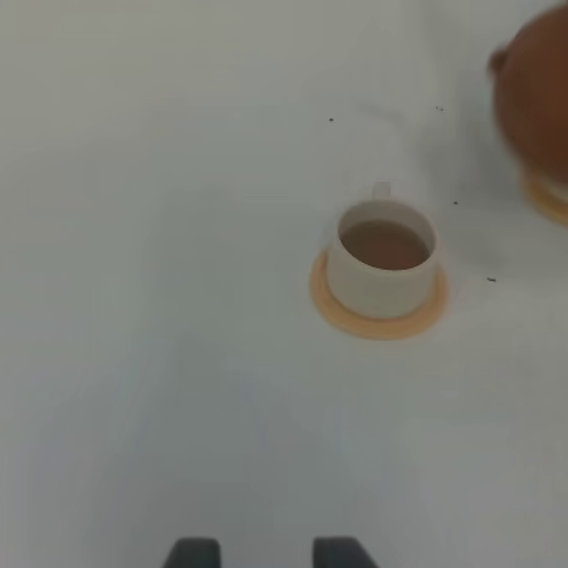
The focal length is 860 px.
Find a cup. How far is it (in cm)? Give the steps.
Pixel: (371, 291)
Edge pixels: (340, 302), (425, 216)
Apparent size = sqrt((425 - 340)^2 + (302 - 216)^2) = 121 px
Real size ≈ 5.3 cm
Depth = focal length * real size / apparent size = 860 * 5.3 / 121 = 37.7 cm
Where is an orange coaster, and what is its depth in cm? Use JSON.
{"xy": [382, 330], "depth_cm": 39.1}
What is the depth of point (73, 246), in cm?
42.3
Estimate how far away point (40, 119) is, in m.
0.475
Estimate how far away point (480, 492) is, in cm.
34.7
